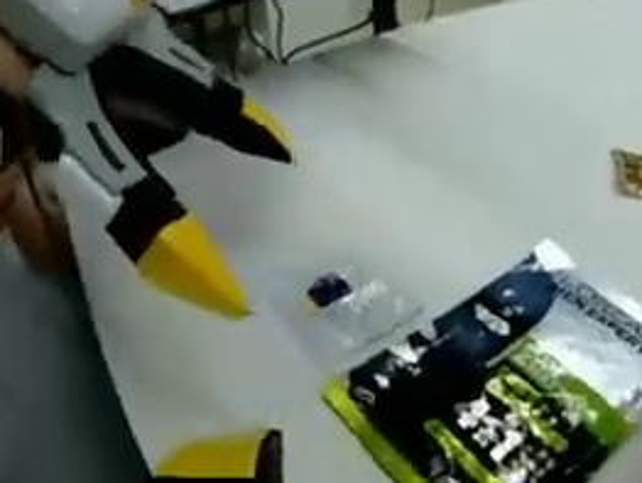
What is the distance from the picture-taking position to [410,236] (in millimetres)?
324

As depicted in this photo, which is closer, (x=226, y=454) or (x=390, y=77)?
(x=226, y=454)

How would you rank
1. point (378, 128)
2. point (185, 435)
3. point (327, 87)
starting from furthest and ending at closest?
point (327, 87) → point (378, 128) → point (185, 435)

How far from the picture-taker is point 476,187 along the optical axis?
0.352m

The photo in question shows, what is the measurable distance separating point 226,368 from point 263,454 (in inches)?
6.84

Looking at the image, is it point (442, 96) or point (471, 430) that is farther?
point (442, 96)

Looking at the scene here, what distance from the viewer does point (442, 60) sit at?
531 mm

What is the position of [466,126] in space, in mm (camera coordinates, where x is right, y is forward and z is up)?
(121, 419, 98)

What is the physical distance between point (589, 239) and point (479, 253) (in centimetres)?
7.3

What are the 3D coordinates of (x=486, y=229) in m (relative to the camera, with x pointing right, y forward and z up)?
(0.105, 0.318, 0.008)

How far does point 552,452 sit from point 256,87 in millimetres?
458

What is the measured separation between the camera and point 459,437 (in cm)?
21.3

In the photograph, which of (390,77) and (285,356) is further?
(390,77)

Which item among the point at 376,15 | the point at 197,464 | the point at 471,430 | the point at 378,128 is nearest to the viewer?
the point at 197,464

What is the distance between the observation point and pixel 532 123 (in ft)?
1.339

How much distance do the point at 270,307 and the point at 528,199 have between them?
18.6 centimetres

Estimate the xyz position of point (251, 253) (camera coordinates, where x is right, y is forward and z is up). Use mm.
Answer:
(-46, 336, -8)

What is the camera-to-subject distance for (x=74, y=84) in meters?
0.201

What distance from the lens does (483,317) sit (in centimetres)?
26.0

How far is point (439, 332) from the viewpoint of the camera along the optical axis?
0.259m

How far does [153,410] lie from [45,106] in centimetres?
15.5

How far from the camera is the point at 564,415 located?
0.207 metres

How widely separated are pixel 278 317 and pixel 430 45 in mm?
417
